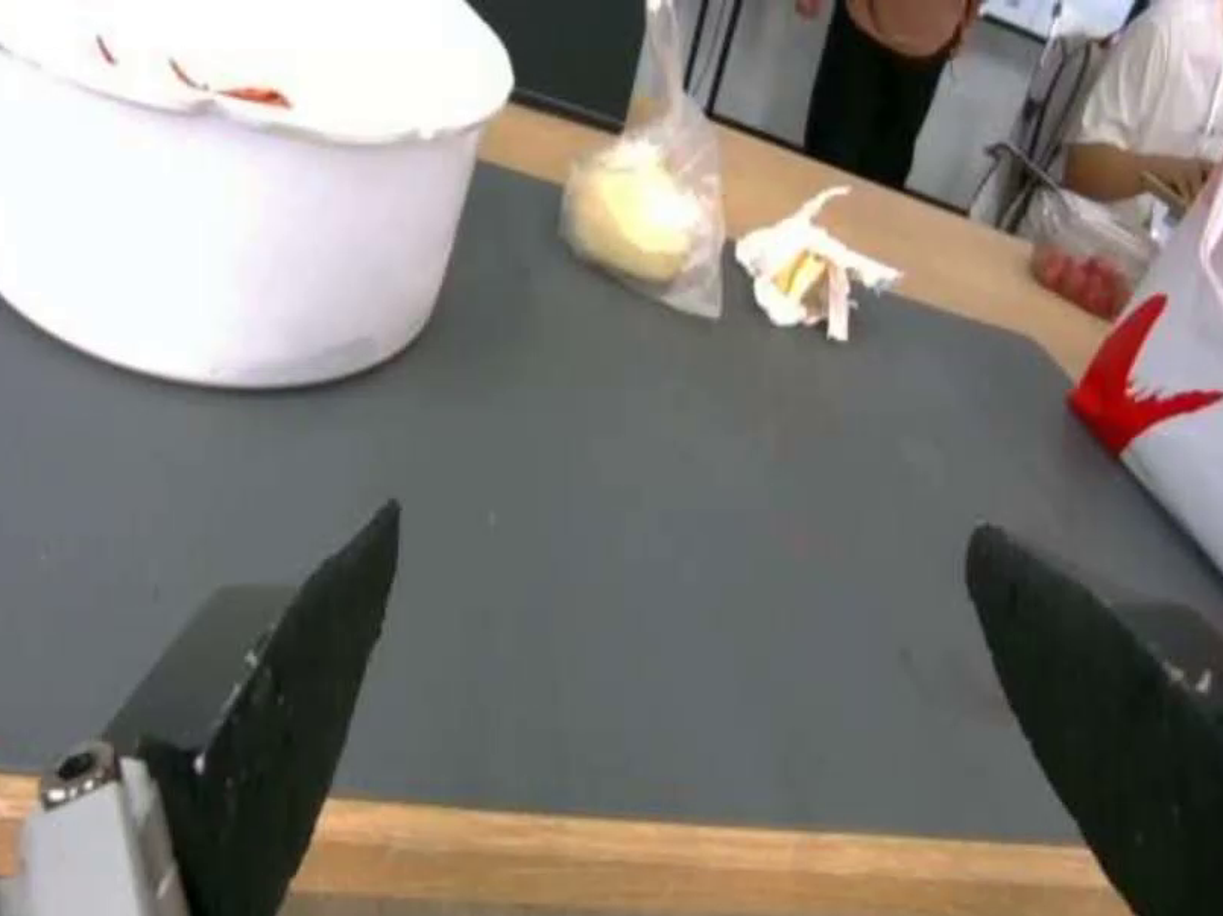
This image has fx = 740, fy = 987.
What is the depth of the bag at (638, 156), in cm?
44.7
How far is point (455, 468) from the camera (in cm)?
30.7
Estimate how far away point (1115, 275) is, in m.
0.771
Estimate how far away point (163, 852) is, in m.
0.074
